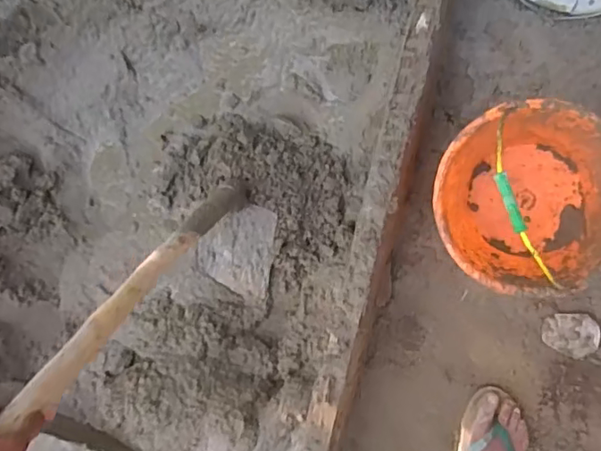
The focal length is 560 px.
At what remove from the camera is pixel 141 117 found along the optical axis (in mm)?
1219

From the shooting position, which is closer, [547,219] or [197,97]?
[547,219]

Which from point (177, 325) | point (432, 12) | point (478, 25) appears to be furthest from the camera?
point (177, 325)

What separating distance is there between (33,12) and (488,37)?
0.870 metres

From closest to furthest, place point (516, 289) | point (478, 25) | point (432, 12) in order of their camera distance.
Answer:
point (516, 289) < point (432, 12) < point (478, 25)

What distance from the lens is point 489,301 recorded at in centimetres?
101.9

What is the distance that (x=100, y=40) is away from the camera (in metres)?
1.181

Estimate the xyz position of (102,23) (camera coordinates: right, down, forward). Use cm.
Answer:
(-38.7, -40.1, 116.4)

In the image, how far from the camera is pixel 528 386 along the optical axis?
1.012m

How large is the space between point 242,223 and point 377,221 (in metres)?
0.310

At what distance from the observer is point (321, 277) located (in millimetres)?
1105

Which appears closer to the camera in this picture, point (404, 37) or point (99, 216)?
point (404, 37)

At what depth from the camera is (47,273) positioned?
1.272 meters

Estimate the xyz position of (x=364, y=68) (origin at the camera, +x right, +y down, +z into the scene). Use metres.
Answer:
(0.125, -0.303, 1.069)

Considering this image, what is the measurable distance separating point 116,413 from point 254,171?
0.522m

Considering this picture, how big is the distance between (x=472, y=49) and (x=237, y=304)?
2.205 ft

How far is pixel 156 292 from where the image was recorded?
1.192 meters

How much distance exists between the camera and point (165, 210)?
1.215 m

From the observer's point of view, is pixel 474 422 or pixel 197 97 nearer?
pixel 474 422

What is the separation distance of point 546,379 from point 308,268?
0.494 metres

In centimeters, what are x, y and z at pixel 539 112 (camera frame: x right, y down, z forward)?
(35.9, -16.9, 80.2)

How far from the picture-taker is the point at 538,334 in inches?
39.27

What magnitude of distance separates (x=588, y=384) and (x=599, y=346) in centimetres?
7.3
